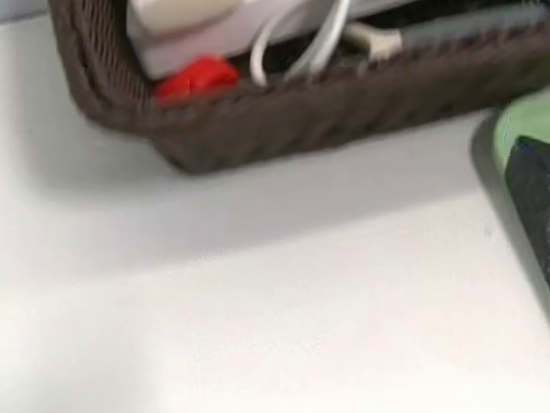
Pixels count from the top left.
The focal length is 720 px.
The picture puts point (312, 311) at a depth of 36.2 centimeters.
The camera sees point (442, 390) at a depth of 34.1 centimeters.
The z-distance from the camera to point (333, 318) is 35.9 centimeters.
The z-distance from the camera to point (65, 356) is 35.3 centimeters.
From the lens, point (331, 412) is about 33.7 centimeters away.
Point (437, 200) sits 39.2 centimeters from the camera.
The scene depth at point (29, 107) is 43.7 centimeters.
